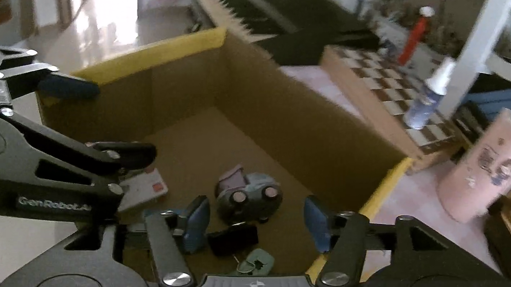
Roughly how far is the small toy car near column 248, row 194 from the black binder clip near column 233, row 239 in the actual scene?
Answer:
~4.3 centimetres
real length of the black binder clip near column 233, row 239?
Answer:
~4.5 centimetres
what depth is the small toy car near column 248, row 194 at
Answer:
~23.9 centimetres
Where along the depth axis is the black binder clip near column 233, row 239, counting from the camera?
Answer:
~22.4 centimetres
